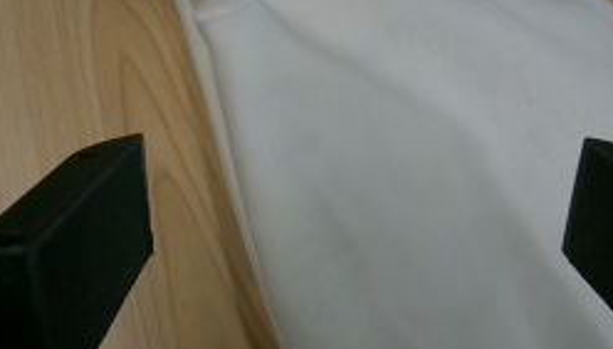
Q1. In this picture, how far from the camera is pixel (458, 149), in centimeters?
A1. roughly 18.8cm

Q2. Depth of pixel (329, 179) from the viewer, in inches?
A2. roughly 6.9in

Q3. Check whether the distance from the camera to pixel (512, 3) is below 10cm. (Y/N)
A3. N

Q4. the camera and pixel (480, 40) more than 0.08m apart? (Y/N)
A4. Y

